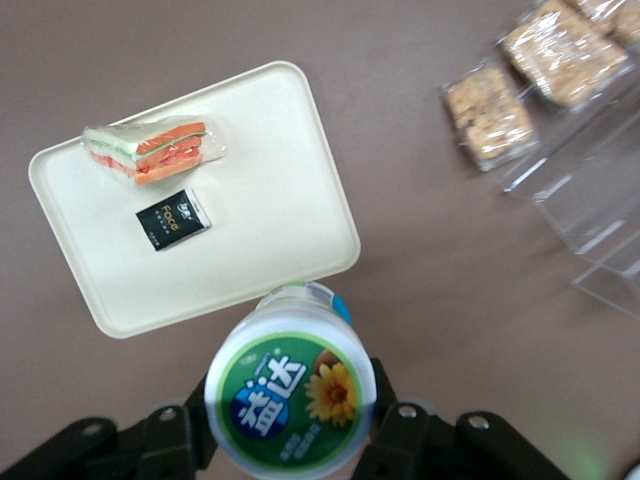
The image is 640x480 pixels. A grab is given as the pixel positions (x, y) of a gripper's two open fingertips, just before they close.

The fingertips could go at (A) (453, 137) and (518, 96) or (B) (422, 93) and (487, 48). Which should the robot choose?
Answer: A

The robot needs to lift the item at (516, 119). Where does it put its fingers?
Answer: [[450, 132], [522, 100]]

